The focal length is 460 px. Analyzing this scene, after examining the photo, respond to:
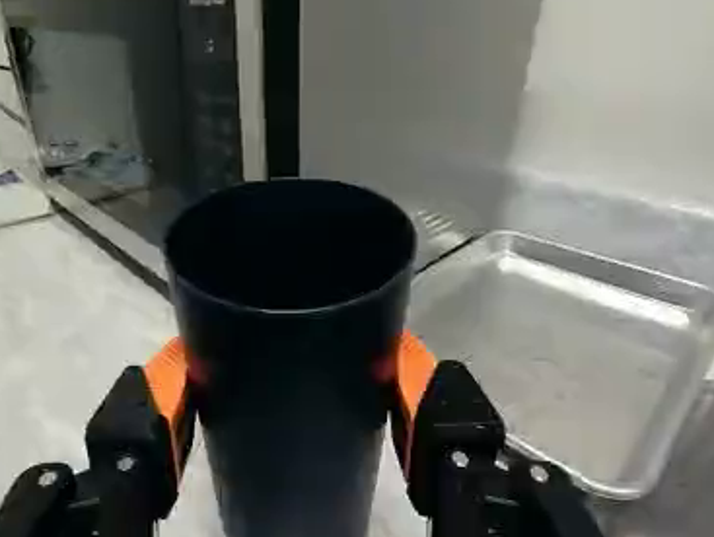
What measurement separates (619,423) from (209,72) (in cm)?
37.5

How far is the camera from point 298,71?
27.2cm

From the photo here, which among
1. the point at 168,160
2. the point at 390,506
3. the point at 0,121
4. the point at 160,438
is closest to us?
the point at 160,438

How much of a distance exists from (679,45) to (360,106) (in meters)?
0.36

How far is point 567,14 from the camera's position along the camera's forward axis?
0.53 m

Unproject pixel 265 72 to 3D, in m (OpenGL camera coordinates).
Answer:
(-0.053, 0.112, -0.257)

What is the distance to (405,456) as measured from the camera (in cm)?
15.5

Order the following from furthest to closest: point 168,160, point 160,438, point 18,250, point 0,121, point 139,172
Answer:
point 0,121
point 18,250
point 139,172
point 168,160
point 160,438

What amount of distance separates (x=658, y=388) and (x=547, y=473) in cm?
32.8

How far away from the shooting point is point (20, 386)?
353 mm

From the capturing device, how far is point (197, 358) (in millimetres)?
129

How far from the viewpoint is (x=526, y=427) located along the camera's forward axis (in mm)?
350

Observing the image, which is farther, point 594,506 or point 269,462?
point 594,506

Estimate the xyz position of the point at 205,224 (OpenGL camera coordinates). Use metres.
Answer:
(-0.054, 0.016, -0.157)

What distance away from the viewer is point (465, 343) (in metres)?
0.43

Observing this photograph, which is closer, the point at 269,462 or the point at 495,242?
the point at 269,462

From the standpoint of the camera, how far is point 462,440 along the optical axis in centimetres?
13.0

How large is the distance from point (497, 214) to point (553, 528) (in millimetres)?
527

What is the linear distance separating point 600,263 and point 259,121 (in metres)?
0.44

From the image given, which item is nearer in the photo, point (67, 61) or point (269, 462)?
point (269, 462)

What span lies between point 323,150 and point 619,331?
0.34 m

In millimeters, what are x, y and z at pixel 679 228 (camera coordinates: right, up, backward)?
(325, 41, -518)

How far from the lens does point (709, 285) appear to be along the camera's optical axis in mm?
516
